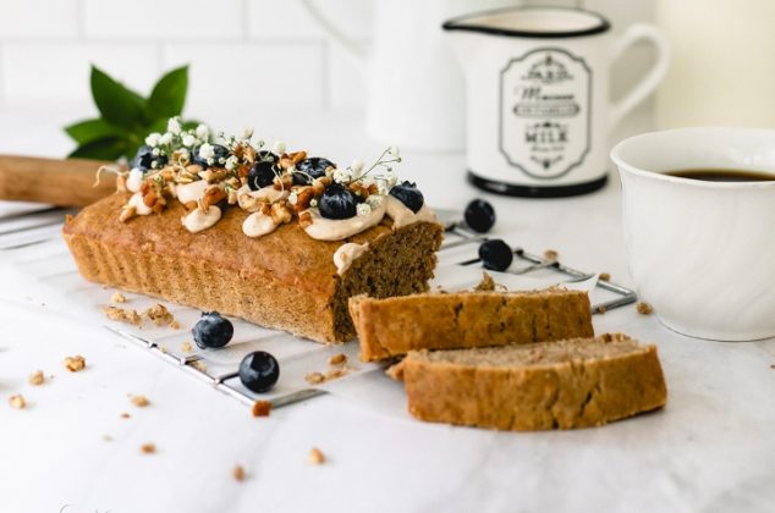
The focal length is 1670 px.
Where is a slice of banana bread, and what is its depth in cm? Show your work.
Pixel: (536, 382)
Opposite edges: (391, 375), (663, 380)
Size in pixels = √((663 - 391)² + (380 - 375)²) = 272 px
True size ≈ 10.5 cm
Distance = focal length × true size / size in pixels = 1670 × 10.5 / 272 = 64.5 cm
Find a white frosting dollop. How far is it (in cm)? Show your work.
Pixel: (342, 224)
Opposite edges: (306, 231), (384, 215)
Size in pixels = √((384 - 306)² + (231 - 215)²) = 80 px
True size ≈ 3.5 cm
Distance = focal length × true size / size in pixels = 1670 × 3.5 / 80 = 73.1 cm
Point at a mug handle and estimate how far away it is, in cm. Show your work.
Pixel: (652, 73)
Opposite edges: (611, 127), (652, 25)
Size in pixels = √((652 - 611)² + (127 - 25)²) = 110 px
True size ≈ 6.0 cm
Distance = focal length × true size / size in pixels = 1670 × 6.0 / 110 = 91.1 cm
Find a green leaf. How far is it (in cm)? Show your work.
Pixel: (117, 101)
Opposite edges: (92, 76), (142, 125)
Size in pixels = √((142 - 92)² + (125 - 76)²) = 70 px
True size ≈ 3.9 cm
Distance = focal length × true size / size in pixels = 1670 × 3.9 / 70 = 93.0 cm
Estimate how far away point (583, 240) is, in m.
0.843
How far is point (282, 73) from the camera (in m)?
1.080
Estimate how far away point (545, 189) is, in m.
0.903
